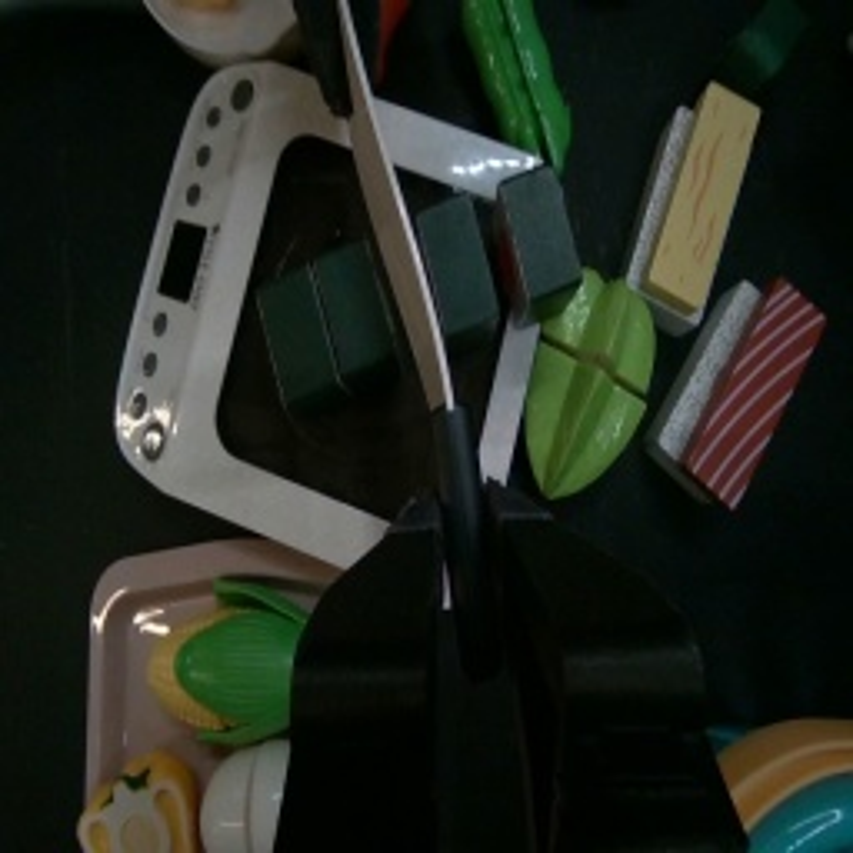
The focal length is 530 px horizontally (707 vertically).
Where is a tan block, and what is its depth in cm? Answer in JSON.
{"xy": [694, 184], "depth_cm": 24.8}
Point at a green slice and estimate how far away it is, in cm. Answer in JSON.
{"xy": [594, 374], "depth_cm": 23.3}
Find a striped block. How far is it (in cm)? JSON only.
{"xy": [761, 368], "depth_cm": 24.0}
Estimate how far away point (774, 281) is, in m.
0.25
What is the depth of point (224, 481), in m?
0.23
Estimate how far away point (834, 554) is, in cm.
25.8
